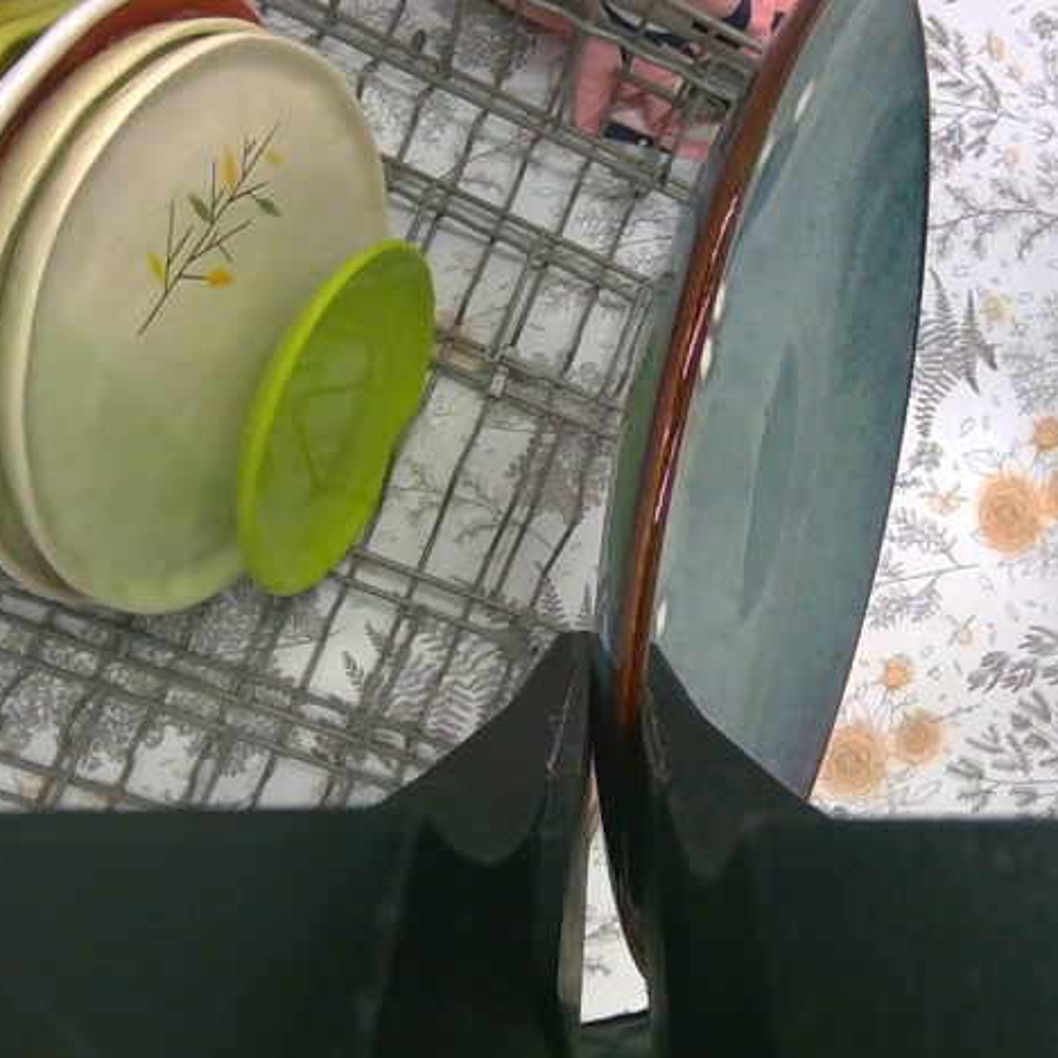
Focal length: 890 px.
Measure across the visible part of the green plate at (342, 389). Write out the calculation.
Real span ≈ 14.1 cm
Opposite edges: (263, 586), (400, 243)
Span in pixels = √((400 - 263)² + (586 - 243)²) = 369 px
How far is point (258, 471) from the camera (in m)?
0.302
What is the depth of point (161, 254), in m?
0.275
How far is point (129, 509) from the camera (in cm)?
30.2
